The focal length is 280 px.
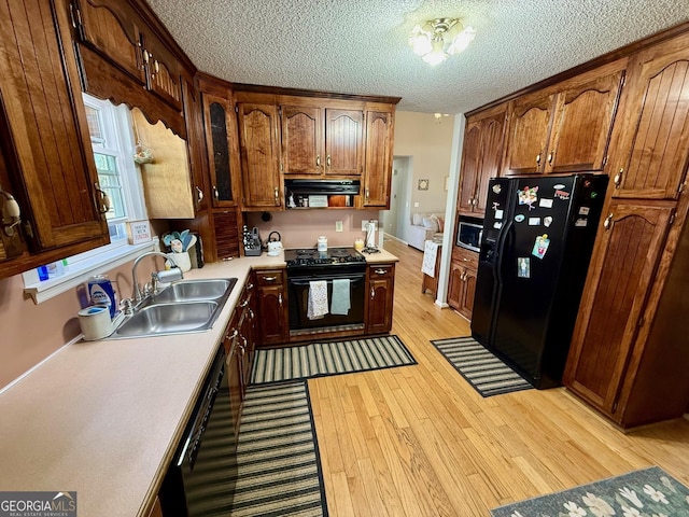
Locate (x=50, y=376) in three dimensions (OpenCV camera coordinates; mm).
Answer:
(-1107, 443, 1049)

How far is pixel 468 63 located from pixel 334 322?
2398 millimetres

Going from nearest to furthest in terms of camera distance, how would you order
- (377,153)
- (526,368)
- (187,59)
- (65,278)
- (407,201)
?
(65,278)
(187,59)
(526,368)
(377,153)
(407,201)

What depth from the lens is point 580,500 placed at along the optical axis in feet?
4.77

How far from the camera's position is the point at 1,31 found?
0.66 metres

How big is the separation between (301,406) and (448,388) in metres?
1.18

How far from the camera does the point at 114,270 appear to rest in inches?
63.4

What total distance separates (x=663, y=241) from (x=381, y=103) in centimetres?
232

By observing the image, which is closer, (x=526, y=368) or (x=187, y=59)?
(x=187, y=59)

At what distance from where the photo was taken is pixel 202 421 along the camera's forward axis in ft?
3.33

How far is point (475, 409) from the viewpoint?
2.05 meters

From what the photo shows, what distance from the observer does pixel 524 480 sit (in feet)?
5.08

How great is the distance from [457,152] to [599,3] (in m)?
2.07

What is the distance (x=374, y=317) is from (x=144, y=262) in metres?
2.04

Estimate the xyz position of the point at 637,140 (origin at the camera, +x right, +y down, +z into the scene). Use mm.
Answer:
(1783, -717, 1696)

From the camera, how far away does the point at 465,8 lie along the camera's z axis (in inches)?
53.4

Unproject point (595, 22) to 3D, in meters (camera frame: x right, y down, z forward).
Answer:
(1.31, -1.23, 1.46)

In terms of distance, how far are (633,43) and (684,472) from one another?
2516mm

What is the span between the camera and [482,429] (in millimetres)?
1888

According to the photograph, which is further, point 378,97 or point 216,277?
point 378,97

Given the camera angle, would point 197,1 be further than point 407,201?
No

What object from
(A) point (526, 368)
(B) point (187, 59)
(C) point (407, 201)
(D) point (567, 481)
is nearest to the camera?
(D) point (567, 481)

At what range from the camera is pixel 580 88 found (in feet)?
6.59
